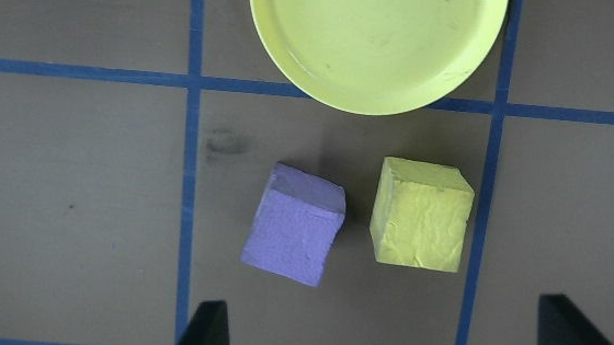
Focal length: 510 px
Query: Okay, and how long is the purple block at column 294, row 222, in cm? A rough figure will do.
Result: Around 8 centimeters
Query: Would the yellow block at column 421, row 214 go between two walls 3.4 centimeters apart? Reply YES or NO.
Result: NO
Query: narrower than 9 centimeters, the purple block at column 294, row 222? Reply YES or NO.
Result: YES
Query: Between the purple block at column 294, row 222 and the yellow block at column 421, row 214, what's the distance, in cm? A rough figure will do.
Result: Around 9 centimeters
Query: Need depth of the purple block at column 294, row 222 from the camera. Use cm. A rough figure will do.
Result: Around 35 centimeters
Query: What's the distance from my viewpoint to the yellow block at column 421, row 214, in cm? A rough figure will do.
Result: Around 35 centimeters
